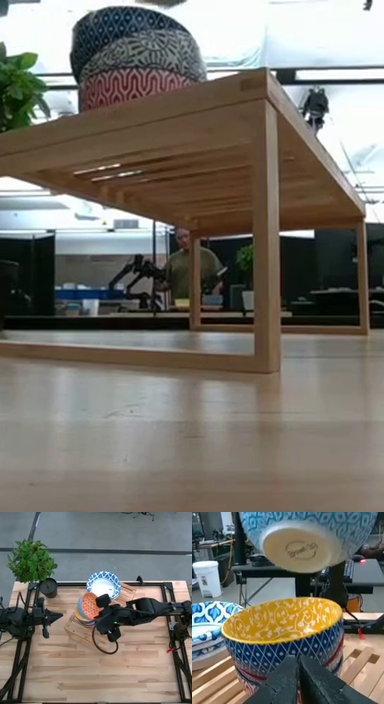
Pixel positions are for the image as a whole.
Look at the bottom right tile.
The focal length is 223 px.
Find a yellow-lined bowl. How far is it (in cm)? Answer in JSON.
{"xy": [282, 631], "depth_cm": 28.2}
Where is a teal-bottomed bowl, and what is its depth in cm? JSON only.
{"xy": [306, 531], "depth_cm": 14.9}
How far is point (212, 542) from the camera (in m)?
4.55
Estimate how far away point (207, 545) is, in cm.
438.5
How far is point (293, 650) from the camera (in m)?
0.18
